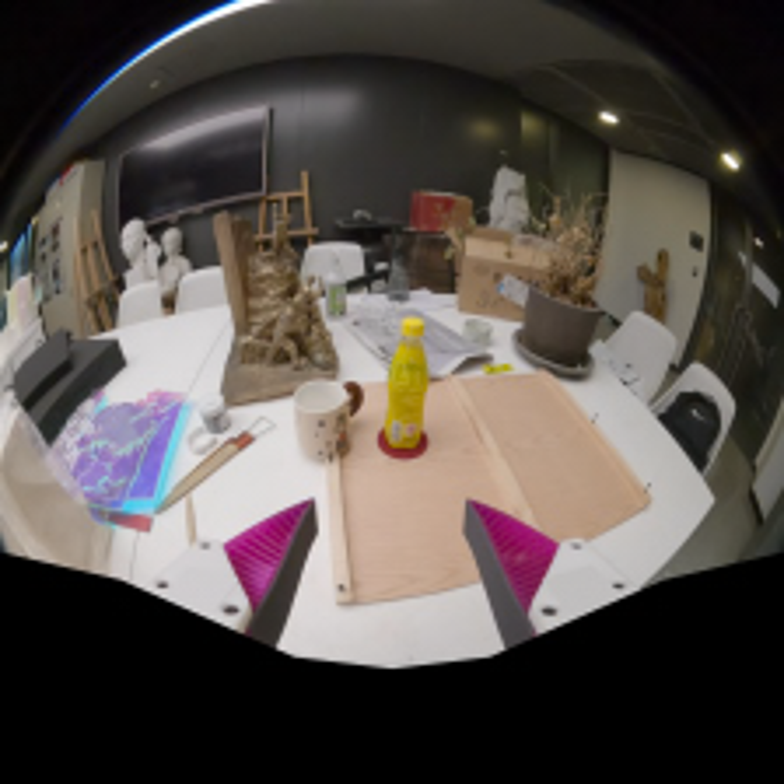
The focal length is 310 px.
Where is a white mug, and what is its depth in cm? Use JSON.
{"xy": [320, 397], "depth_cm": 50.4}
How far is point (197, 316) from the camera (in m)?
1.02
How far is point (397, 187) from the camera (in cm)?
215.0
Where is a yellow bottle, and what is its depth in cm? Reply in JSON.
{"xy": [411, 362], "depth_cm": 42.2}
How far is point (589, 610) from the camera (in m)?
0.06
